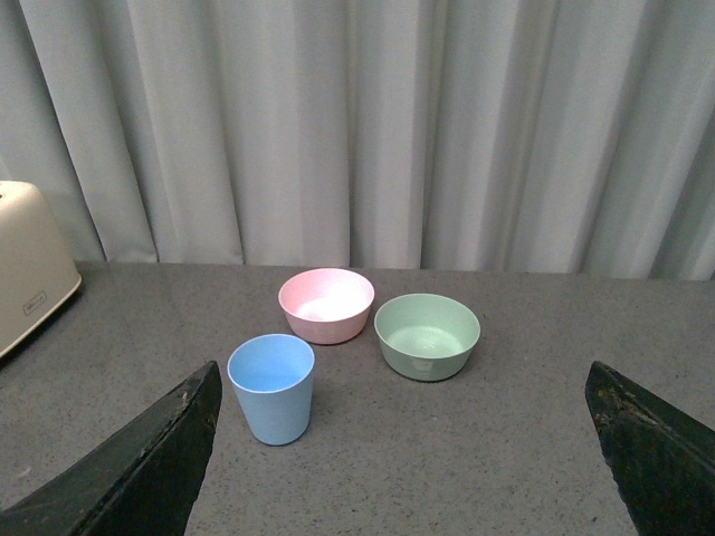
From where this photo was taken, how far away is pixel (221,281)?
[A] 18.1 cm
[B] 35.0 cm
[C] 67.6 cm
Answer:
C
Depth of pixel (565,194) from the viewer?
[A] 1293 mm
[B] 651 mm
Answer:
B
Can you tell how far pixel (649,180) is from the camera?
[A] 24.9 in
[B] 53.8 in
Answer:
A
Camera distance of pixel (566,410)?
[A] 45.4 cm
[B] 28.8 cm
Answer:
A
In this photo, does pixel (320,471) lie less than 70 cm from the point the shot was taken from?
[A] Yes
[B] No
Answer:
A
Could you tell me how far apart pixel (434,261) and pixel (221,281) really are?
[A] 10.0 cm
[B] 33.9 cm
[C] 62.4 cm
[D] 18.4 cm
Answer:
B
